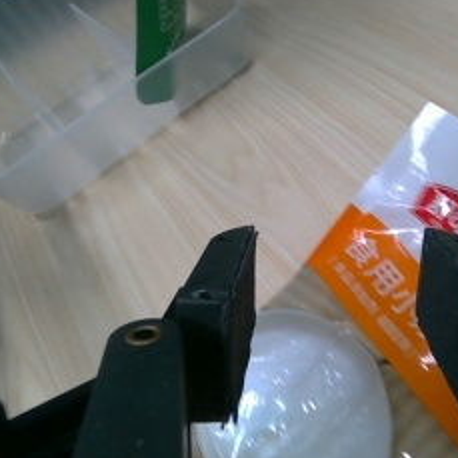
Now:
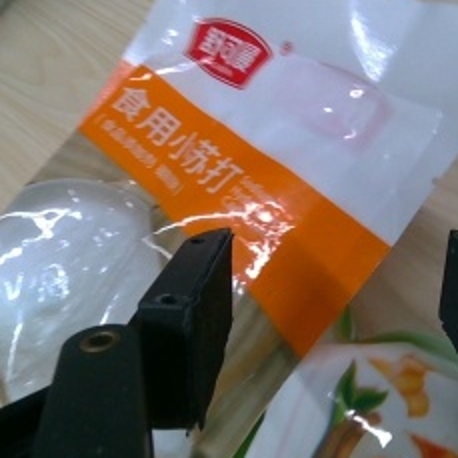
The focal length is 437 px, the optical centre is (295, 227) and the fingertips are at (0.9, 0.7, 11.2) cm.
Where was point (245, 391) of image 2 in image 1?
out of view
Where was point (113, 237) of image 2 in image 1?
[333, 377]
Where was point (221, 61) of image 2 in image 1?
[448, 227]
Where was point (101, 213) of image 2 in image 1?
[322, 349]
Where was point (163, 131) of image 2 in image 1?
[387, 282]
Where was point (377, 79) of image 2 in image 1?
out of view
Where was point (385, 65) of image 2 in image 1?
out of view
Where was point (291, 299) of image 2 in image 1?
out of view
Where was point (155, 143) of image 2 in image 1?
[378, 291]
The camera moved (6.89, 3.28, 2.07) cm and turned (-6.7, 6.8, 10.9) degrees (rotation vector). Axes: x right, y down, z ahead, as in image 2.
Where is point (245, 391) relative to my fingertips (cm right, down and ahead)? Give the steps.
Match in image 1: out of view, so can't triangulate
Depth ≈ 12.0 cm
Right of the camera = (x - centre x) × depth / focal length = (245 - 295) × 12.0 / 437 = -1.4 cm
Down from the camera = (y - centre y) × depth / focal length = (391 - 227) × 12.0 / 437 = 4.5 cm
From the fingertips = (right, down, depth) - fingertips = (-1.4, 4.5, 12.0) - (0.9, 0.7, 11.2) = (-2.3, 3.8, 0.8) cm
Would the fingertips close on that exact spot? no
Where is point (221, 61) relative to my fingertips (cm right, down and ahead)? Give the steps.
Match in image 1: (448, 227)
Lens distortion: small
Without the rotation = (448, 227) rotated by (6.7, -6.8, -10.9) degrees = (386, 153)
Shift in x = 386 - 221 = 165 px
Pixels from centre = 386 - 295 = 91 px
Depth = (focal length × move right - pixels from centre × move ahead) / shift = (437 × 6.89 - 91 × 2.07) / 165 = (3010.93 - 188.37) / 165 = 2822.56 / 165 = 17.1 cm
Right of the camera = (x - centre x) × depth / focal length = (221 - 295) × 17.1 / 437 = -2.9 cm
Down from the camera = (y - centre y) × depth / focal length = (61 - 227) × 17.1 / 437 = -6.5 cm
From the fingertips = (right, down, depth) - fingertips = (-2.9, -6.5, 17.1) - (0.9, 0.7, 11.2) = (-3.8, -7.2, 5.9) cm
Would the fingertips close on that exact spot? no
